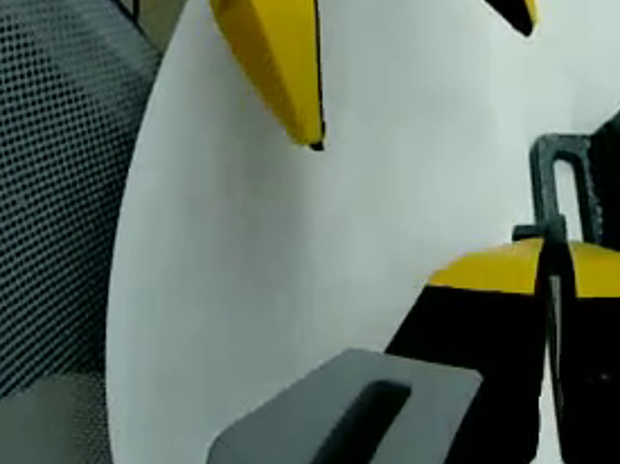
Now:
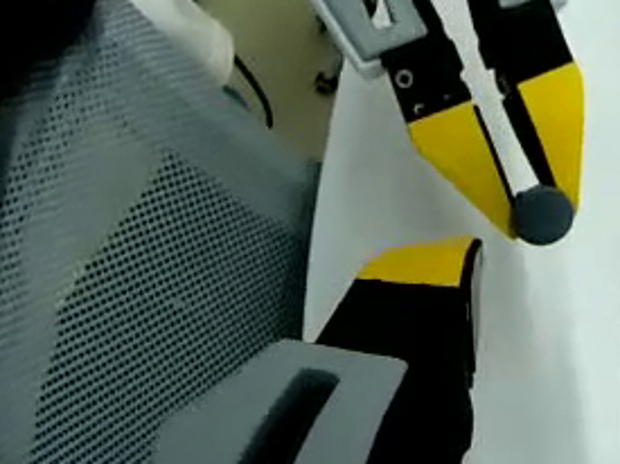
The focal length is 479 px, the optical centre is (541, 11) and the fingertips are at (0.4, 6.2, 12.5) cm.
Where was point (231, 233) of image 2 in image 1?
[57, 116]
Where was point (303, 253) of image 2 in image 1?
[133, 154]
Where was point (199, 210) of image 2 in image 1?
[28, 84]
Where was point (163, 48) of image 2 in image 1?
out of view
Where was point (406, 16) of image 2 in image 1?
out of view
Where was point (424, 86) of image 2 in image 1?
out of view
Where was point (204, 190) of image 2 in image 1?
[36, 61]
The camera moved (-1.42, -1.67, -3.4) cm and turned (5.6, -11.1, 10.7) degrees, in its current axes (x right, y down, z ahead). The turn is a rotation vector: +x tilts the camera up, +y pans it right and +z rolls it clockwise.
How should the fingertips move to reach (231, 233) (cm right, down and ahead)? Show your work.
Same point in image 1: (57, 116)
Lens distortion: too large to triangulate
Depth by eye ≈ 18.5 cm
Right of the camera ≈ -15.6 cm
Down from the camera ≈ 11.1 cm
Offset = (right, down, depth) − fingertips = (-15.6, 11.1, 18.5) − (0.4, 6.2, 12.5) = (-16.0, 4.9, 6.0) cm
Between the fingers? no
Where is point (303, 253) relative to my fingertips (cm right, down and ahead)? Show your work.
Same point in image 1: (133, 154)
Lens distortion: too large to triangulate
Depth by eye ≈ 22.3 cm
Right of the camera ≈ -13.5 cm
Down from the camera ≈ 13.7 cm
Offset = (right, down, depth) − fingertips = (-13.5, 13.7, 22.3) − (0.4, 6.2, 12.5) = (-13.9, 7.5, 9.8) cm
Between the fingers? no
